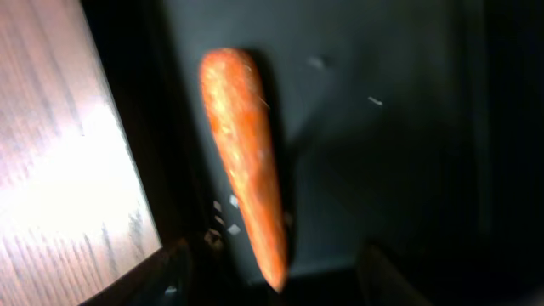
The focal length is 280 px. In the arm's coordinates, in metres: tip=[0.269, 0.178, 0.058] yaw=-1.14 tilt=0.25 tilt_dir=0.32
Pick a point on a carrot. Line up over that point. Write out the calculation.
Carrot: at (236, 107)
Spot straight below the gripper: (269, 196)
Error right in the picture ≈ -0.016 m
Error up in the picture ≈ 0.046 m
Picture right, in the arm's axes = (cos(yaw), sin(yaw)) = (cos(-1.14), sin(-1.14)) = (0.418, -0.909)
Picture up, in the arm's axes = (-sin(yaw), cos(yaw)) = (0.909, 0.418)
Move = error right × picture right + error up × picture up = -0.016 × (0.418, -0.909) + 0.046 × (0.909, 0.418) = (0.035, 0.034) m
Target = tip + move = (0.269, 0.178) + (0.035, 0.034) = (0.304, 0.212) m
Length of the move = √(0.035² + 0.034²) = 0.049 m
Lined up already (within 0.02 m)? 0.049 ≥ 0.02, so no
